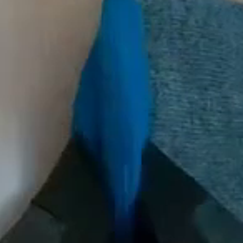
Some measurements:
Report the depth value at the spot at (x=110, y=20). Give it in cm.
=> The spot at (x=110, y=20) sits about 11.2 cm away.
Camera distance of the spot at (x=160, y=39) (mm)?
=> Roughly 125 mm.
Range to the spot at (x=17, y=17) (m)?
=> The camera is 0.121 m from the spot at (x=17, y=17).
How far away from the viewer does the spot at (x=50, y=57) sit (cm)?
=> About 12.1 cm.
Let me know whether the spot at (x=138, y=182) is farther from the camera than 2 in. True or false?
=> True
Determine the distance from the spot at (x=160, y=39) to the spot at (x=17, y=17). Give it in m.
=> About 0.033 m.
